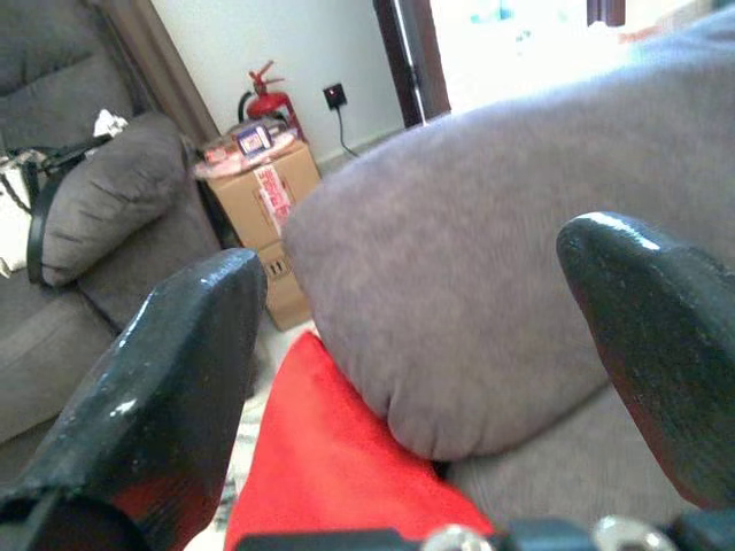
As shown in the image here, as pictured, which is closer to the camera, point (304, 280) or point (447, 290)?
point (447, 290)

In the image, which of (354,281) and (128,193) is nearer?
(354,281)

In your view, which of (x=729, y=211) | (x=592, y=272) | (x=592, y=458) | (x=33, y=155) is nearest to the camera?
(x=592, y=272)

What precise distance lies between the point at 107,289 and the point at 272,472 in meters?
0.60

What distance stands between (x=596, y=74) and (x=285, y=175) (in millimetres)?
713

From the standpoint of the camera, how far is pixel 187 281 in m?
0.08

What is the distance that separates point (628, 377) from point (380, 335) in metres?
0.22

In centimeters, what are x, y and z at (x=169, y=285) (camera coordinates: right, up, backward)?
(-3.3, -0.2, -7.7)

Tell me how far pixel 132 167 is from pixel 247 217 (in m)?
0.30

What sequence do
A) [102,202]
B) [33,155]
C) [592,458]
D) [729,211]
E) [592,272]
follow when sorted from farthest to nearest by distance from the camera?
[33,155], [102,202], [729,211], [592,458], [592,272]

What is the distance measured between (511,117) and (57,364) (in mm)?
836

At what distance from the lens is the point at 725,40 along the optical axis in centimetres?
41.3

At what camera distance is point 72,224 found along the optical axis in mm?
730

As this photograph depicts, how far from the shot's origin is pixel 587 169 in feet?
1.08

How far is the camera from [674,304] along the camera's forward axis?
67 millimetres

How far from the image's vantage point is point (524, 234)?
30.6cm

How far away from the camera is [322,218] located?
36.1 cm

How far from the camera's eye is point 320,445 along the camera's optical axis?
33.7cm

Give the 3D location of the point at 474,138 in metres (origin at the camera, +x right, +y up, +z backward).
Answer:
(0.086, 0.105, -0.364)

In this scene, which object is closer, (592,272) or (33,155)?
(592,272)

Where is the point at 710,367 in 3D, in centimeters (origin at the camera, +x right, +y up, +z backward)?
(4.6, -1.3, -6.2)

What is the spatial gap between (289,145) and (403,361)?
834mm

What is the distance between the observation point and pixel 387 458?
1.062 feet
